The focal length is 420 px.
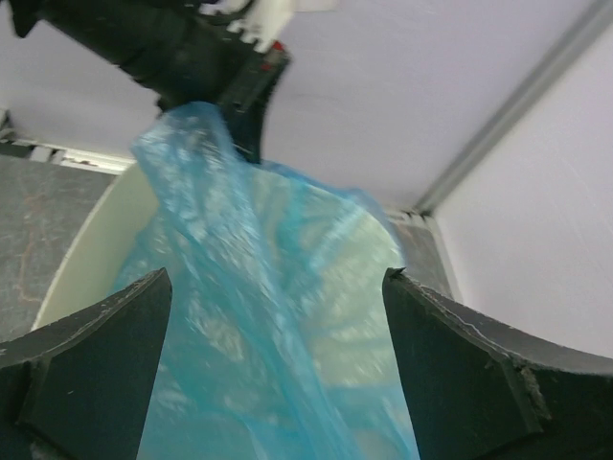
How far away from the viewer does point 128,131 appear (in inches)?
24.69

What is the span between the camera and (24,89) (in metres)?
0.554

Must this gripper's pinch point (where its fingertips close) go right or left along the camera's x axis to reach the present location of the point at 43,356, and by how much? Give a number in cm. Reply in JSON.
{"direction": "left", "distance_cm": 3.5}

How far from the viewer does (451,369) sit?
9.3 centimetres

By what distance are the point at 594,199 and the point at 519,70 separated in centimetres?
21.1

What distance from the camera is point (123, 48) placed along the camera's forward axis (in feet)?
0.734

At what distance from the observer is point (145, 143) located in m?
0.222

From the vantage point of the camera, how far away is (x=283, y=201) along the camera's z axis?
30.1cm

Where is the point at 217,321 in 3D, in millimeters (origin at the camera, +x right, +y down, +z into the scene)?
(-58, 59, 265)

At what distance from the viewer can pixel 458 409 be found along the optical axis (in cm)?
8.9

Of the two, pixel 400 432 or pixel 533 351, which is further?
pixel 400 432

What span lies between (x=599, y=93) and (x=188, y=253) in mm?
562

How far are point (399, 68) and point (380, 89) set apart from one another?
4.0 centimetres

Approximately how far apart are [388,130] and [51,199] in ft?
1.654

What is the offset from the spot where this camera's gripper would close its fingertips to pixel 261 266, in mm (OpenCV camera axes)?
(-11, 1, 53)

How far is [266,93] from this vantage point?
11.60 inches

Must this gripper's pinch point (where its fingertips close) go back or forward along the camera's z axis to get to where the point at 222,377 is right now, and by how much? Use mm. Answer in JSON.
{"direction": "forward", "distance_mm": 86}

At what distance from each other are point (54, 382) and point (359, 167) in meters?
0.693

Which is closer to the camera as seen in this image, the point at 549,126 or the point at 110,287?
the point at 110,287

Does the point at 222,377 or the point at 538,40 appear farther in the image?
the point at 538,40

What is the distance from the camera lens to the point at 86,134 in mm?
623

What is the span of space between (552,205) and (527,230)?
4.8cm

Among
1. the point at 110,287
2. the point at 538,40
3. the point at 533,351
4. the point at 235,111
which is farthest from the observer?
the point at 538,40

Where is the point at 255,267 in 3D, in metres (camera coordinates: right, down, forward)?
(-0.026, 0.019, 0.202)

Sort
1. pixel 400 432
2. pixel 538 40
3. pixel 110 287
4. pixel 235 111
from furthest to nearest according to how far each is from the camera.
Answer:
1. pixel 538 40
2. pixel 235 111
3. pixel 110 287
4. pixel 400 432

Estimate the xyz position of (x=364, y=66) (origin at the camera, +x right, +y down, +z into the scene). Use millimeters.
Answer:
(79, -226, 578)

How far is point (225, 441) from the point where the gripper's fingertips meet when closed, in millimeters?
117
